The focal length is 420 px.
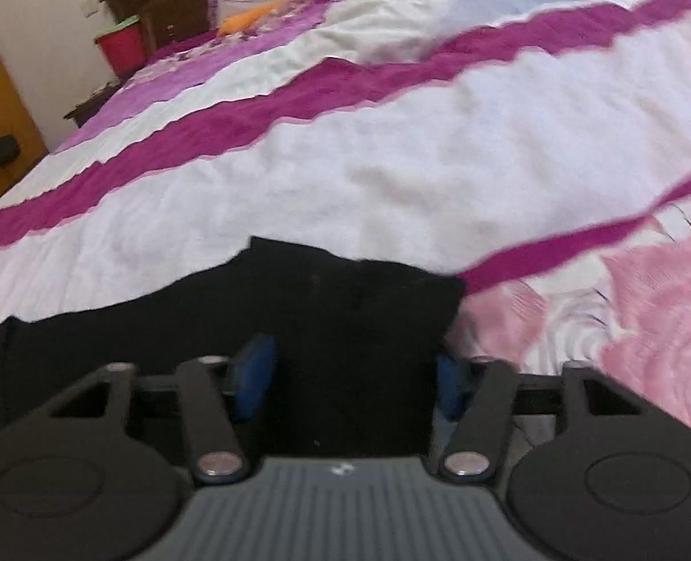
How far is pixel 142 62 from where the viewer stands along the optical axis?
1656mm

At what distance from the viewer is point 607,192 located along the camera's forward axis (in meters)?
0.174

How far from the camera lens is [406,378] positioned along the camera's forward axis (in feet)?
0.432

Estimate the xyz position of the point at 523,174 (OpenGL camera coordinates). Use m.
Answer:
(0.094, 0.054, -0.202)

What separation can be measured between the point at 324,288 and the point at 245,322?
0.138 feet

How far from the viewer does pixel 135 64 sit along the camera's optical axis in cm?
165.8

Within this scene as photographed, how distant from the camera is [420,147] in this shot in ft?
0.826

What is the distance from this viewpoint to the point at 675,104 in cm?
19.8

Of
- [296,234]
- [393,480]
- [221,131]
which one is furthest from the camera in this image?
[221,131]

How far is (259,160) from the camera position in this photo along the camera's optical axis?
1.043 ft

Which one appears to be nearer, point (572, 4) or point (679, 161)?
point (679, 161)

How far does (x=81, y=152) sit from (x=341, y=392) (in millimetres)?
922

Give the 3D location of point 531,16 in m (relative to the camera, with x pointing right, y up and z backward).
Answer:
(0.239, 0.327, -0.419)

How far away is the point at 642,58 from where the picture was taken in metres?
0.248

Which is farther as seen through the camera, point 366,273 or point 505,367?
point 366,273

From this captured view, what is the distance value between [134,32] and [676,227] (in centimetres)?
216.8

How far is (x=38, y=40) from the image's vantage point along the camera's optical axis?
1.673 metres

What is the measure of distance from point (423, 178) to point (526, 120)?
8.1 cm

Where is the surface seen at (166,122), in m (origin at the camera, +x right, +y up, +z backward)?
(-0.275, 0.236, -0.572)

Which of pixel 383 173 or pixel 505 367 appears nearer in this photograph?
pixel 505 367

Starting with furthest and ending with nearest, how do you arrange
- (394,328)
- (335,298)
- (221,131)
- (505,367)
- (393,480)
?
1. (221,131)
2. (335,298)
3. (394,328)
4. (505,367)
5. (393,480)

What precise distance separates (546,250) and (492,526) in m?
0.145

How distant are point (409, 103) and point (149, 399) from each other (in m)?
0.288
